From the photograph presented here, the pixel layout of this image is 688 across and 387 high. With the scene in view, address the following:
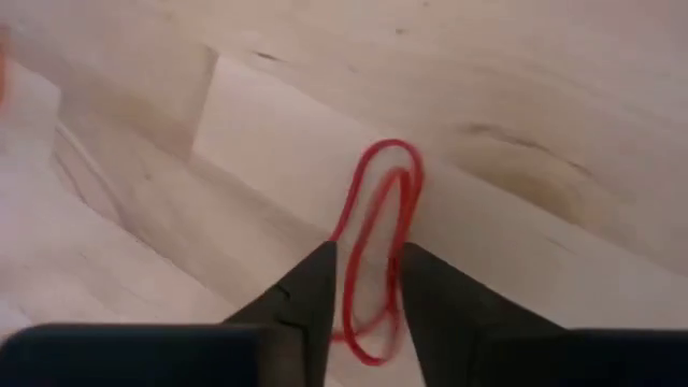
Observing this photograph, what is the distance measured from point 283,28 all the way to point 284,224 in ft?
0.228

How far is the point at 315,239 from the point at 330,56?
6.4cm

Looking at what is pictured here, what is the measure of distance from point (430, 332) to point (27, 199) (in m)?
0.220

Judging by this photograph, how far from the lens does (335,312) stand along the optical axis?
0.131m

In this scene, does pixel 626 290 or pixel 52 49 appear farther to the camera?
pixel 52 49

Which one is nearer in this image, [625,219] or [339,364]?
[625,219]

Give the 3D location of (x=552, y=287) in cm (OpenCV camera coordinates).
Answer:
(6.3, 2.8, 10.3)

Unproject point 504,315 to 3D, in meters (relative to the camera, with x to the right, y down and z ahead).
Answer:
(0.030, 0.022, 0.062)

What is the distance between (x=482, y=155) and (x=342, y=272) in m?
0.062

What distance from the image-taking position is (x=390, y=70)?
0.109 meters

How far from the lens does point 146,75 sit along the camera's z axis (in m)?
0.143

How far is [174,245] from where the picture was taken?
154 millimetres

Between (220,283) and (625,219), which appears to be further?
(220,283)

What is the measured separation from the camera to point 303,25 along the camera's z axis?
0.116 meters

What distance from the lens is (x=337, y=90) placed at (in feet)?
0.381

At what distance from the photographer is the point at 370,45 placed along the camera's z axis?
11.0 centimetres

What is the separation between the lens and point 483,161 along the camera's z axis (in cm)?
10.4

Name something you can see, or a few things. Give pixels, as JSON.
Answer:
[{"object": "thin red rubber band", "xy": [378, 232]}]
